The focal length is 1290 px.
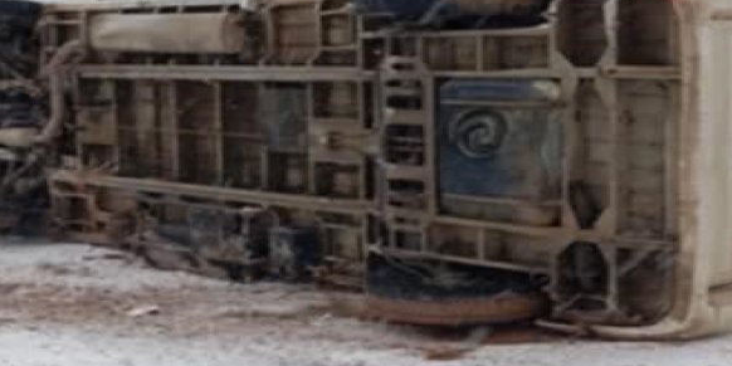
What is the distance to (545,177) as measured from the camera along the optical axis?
21.6ft

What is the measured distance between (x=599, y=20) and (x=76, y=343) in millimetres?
3164

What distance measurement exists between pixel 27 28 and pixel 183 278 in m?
2.72

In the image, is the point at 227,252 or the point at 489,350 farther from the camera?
the point at 227,252

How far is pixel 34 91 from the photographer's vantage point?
9.90 m

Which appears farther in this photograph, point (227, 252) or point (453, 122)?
point (227, 252)

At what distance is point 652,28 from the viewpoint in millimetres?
6322

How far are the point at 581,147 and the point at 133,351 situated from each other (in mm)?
2489

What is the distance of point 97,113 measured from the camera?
9.57m

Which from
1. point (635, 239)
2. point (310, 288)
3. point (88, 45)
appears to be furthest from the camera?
point (88, 45)

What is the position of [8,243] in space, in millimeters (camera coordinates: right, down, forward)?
(-2737, 460, 10053)

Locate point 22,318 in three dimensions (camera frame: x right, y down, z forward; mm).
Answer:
(-1947, 769, 7448)

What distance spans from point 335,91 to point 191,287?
157 centimetres

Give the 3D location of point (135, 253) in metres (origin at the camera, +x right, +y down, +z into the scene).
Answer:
(-1.64, 0.50, 9.27)

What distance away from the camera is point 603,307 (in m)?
6.49

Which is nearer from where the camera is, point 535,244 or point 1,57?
point 535,244

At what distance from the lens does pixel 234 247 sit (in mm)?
8313

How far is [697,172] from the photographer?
5968mm

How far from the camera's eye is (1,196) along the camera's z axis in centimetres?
1007

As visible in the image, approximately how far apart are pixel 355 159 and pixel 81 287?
2.04 m

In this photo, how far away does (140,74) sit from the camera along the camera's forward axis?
905cm

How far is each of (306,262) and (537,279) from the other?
1837 mm

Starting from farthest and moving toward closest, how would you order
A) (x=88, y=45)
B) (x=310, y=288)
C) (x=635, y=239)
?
1. (x=88, y=45)
2. (x=310, y=288)
3. (x=635, y=239)
